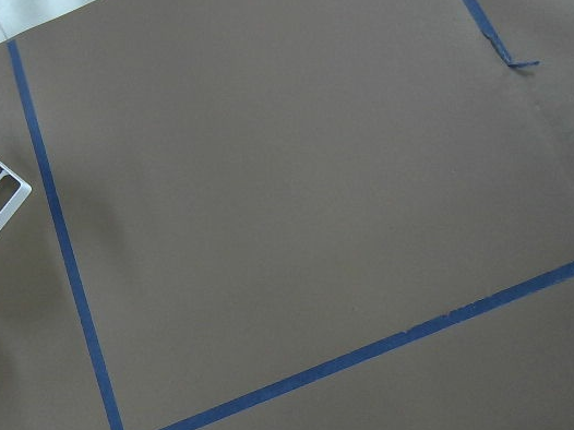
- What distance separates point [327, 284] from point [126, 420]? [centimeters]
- 19.0 cm
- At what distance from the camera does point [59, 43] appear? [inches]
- 19.2 in
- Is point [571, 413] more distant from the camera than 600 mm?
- No
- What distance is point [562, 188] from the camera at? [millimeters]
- 392 mm
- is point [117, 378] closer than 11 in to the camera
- No
